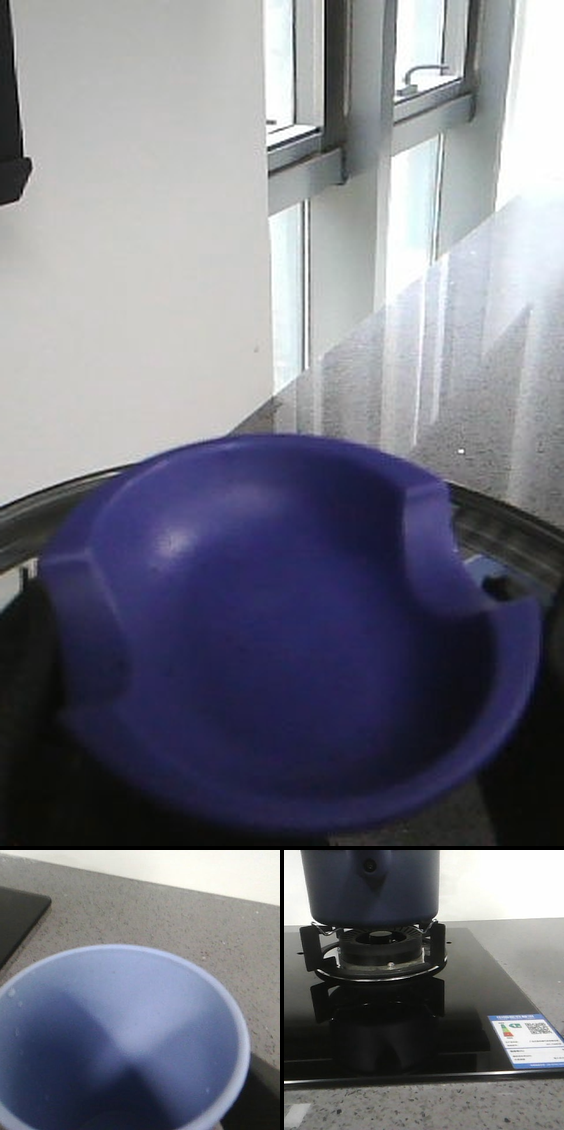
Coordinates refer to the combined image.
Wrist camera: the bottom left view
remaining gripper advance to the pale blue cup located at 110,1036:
12 millimetres.
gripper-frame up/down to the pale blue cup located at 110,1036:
Up: 1 millimetre.
